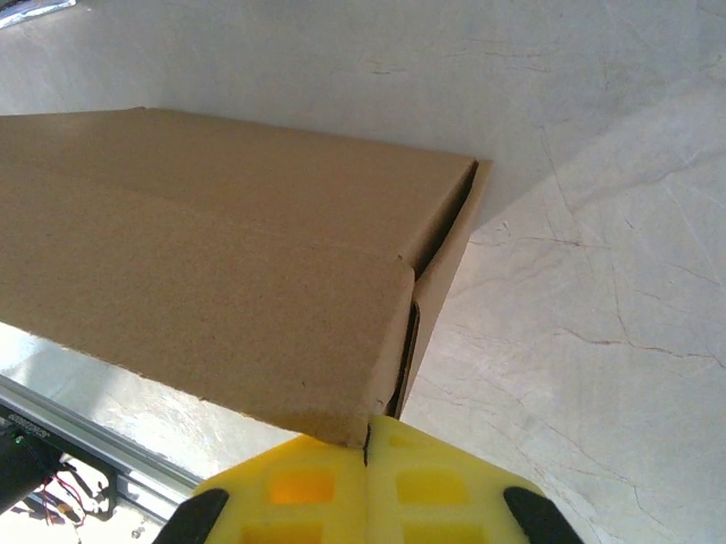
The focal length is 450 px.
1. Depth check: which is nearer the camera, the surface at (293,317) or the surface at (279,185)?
surface at (293,317)
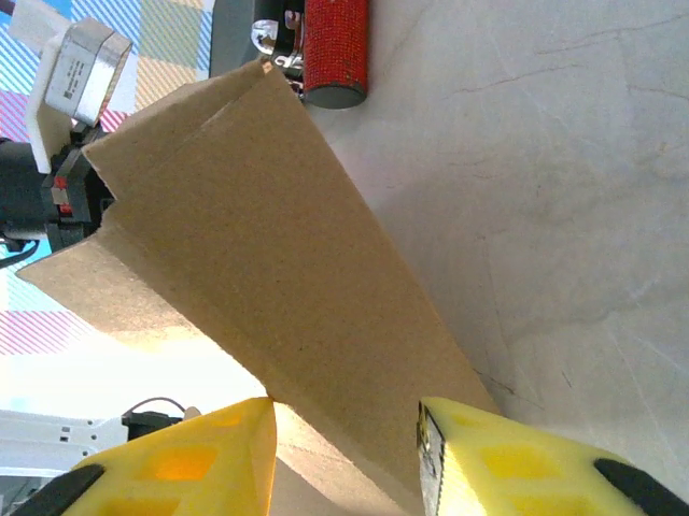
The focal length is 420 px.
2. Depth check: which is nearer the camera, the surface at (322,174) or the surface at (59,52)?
surface at (322,174)
